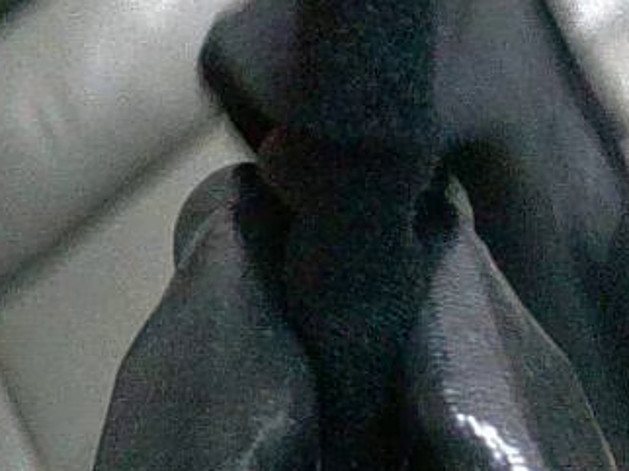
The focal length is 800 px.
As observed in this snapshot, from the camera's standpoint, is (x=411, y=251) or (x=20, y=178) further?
(x=20, y=178)

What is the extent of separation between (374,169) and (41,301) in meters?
0.83

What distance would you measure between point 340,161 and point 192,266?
0.058 feet

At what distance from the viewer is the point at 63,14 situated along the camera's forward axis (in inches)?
34.23

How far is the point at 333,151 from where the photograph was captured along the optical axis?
6.4 cm

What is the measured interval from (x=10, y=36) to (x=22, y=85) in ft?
0.21

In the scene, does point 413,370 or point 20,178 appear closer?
point 413,370

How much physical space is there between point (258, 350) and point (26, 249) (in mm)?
862

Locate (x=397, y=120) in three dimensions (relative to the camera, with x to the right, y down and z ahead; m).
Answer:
(0.007, -0.009, 0.063)

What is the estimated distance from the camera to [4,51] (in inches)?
33.73

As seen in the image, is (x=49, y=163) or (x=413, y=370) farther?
(x=49, y=163)

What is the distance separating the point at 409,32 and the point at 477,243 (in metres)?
0.02

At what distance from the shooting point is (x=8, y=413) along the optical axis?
74.9 cm

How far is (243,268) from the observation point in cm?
6.9

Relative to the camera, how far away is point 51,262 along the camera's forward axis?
86.9 centimetres

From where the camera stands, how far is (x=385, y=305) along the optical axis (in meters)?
0.07

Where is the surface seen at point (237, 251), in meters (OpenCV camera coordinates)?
(-0.007, 0.001, 0.072)

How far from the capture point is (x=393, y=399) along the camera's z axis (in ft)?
0.21

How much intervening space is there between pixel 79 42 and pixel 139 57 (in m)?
0.07

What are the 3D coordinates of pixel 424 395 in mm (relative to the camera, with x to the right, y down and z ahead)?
(8, 12, 61)

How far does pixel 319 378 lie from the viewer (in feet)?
0.21
